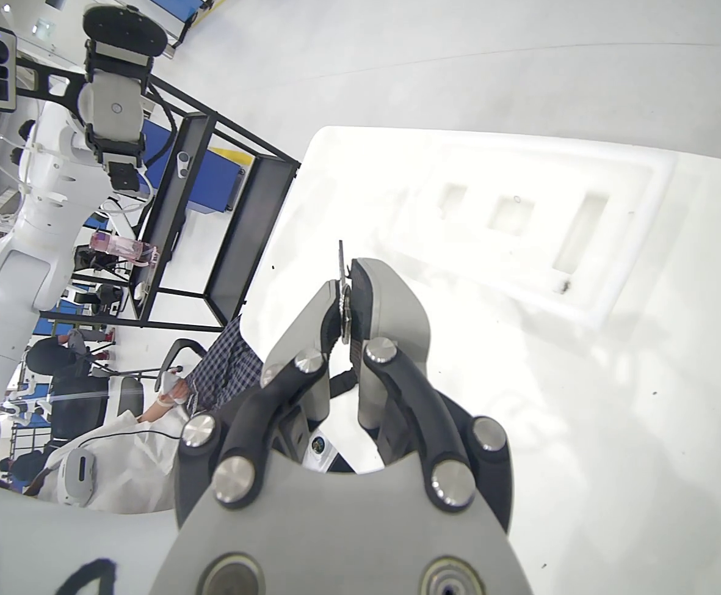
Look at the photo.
Input: i need the depth for the small silver key seen at (342, 291)
Use centimeters. Roughly is fine.
Output: Depth: 12 cm.
Input: i need the depth for the spot at pixel (383, 182)
Use centimeters. Roughly is fine.
Output: Depth: 56 cm.
Input: i need the depth for the spot at pixel (181, 522)
Use centimeters. Roughly is fine.
Output: Depth: 6 cm.
Input: i need the depth for the spot at pixel (454, 410)
Use centimeters. Roughly is fine.
Output: Depth: 8 cm.
